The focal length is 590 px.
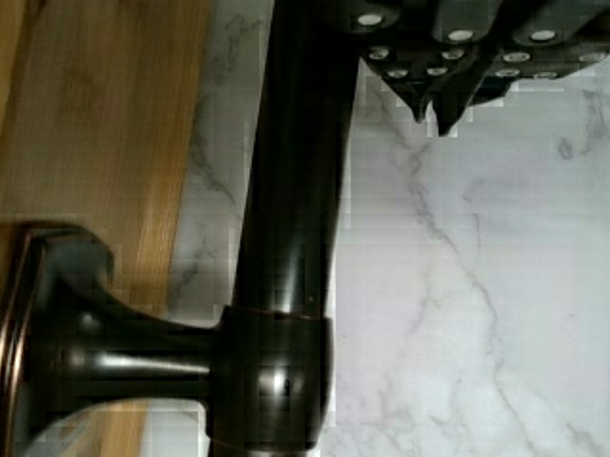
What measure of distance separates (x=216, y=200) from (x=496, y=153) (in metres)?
0.103

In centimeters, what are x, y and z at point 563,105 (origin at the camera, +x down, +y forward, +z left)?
(-4.6, 21.6, -9.6)

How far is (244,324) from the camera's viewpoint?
0.107 meters

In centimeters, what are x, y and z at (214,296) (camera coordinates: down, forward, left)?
(2.4, 20.6, 3.1)

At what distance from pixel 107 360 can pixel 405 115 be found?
14.6cm

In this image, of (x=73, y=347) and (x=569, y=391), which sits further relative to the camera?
(x=569, y=391)

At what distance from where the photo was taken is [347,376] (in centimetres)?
20.4

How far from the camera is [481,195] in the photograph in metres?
0.212

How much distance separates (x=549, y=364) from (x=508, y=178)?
68 millimetres

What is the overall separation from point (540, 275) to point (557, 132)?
0.175 ft

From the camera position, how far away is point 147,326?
10.9 cm

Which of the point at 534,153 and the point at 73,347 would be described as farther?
the point at 534,153

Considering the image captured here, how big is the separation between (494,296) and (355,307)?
0.050 m

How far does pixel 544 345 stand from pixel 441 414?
4.4 cm

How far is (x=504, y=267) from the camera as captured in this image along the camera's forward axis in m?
0.209

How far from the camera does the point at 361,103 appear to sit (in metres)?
0.214

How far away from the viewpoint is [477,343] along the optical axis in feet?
0.676

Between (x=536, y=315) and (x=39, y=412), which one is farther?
(x=536, y=315)

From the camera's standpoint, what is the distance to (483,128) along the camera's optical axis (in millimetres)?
214

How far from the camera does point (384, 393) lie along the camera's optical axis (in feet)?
0.667

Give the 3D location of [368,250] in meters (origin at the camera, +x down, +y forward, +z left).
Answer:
(0.008, 0.209, -0.023)
